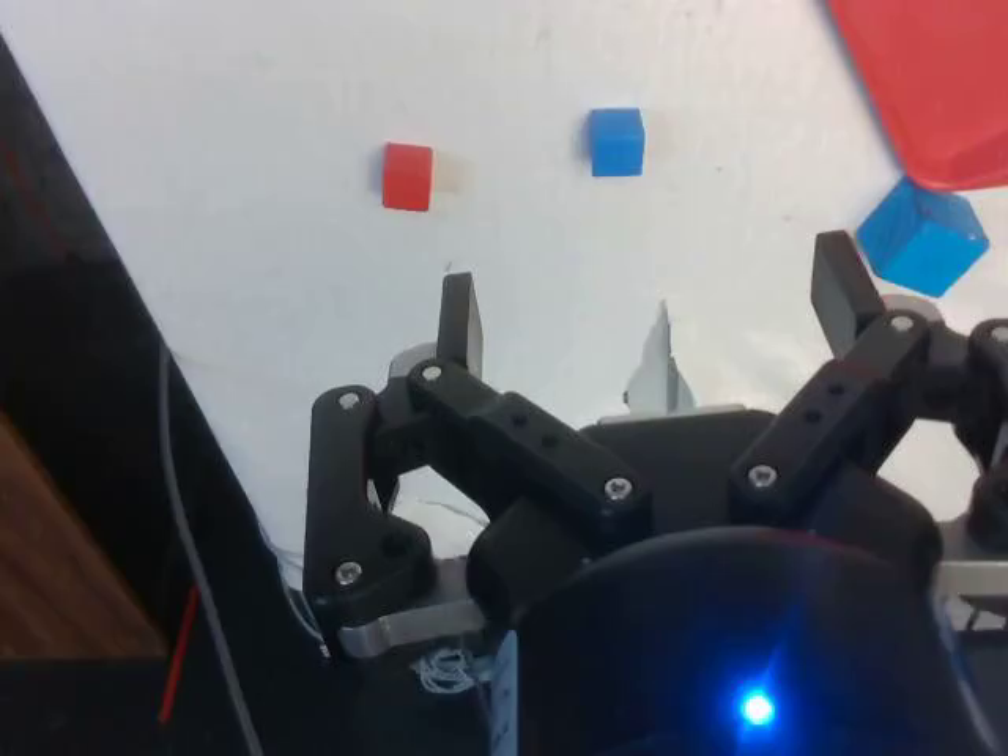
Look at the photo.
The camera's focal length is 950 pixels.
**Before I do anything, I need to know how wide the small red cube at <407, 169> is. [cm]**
Looks like 2.9 centimetres.

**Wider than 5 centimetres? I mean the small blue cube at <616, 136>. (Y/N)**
N.

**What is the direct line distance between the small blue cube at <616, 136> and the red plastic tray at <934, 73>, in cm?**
Straight line: 18.5 centimetres.

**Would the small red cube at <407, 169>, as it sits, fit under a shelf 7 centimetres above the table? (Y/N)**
Y.

